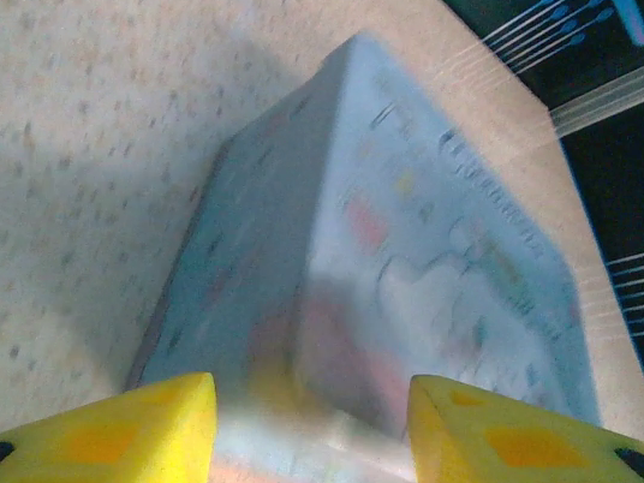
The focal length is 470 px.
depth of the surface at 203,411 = 8.6 centimetres.
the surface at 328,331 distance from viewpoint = 9.7 centimetres.
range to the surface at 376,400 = 10.1 centimetres.
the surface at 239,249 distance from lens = 13.0 centimetres.
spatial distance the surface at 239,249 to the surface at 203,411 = 5.3 centimetres.
